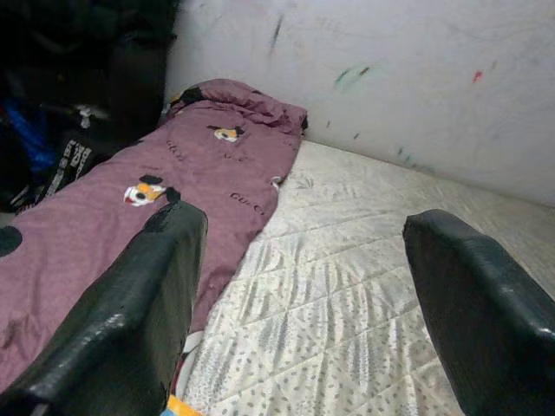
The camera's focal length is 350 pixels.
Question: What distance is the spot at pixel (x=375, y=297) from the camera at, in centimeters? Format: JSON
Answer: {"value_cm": 65.8}

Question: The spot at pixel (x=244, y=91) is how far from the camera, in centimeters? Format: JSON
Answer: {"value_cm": 126.0}

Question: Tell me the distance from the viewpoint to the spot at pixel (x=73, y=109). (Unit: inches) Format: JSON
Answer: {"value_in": 42.1}

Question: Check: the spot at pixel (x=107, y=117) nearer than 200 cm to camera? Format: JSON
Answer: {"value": true}

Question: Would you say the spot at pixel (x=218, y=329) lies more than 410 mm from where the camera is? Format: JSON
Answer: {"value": true}

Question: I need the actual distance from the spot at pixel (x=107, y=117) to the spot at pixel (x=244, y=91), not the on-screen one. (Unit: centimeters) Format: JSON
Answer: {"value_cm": 45.7}

